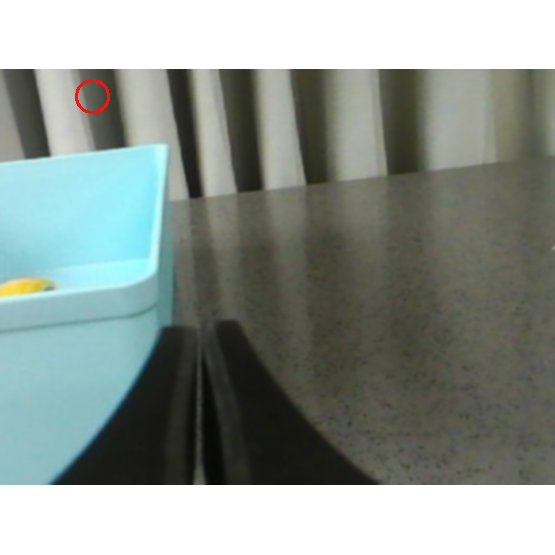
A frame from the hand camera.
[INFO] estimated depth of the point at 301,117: 0.774 m.
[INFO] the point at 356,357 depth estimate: 0.421 m.
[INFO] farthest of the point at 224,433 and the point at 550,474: The point at 550,474.
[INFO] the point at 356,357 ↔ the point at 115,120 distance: 0.477 m.
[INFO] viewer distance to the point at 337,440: 0.350 m.
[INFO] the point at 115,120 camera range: 0.771 m.
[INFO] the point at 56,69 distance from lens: 0.702 m.
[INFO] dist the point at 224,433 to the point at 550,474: 0.271 m.
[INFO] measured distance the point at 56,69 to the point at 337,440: 0.531 m.
